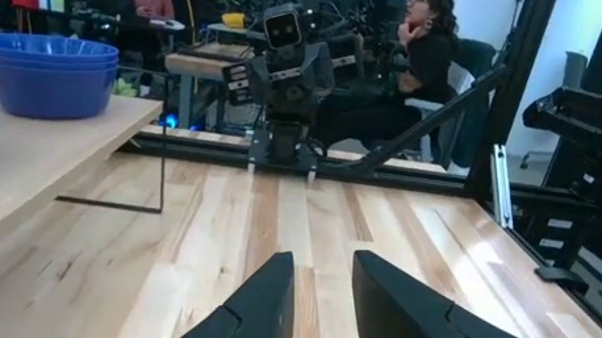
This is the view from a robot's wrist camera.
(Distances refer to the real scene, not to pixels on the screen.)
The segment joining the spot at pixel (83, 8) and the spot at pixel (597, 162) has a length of 435.3 cm.
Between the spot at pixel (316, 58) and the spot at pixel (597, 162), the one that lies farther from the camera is the spot at pixel (597, 162).
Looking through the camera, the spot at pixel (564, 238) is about 82.6 cm away.
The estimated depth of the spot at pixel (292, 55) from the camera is 57.7 cm.
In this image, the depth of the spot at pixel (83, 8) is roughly 398.7 cm.
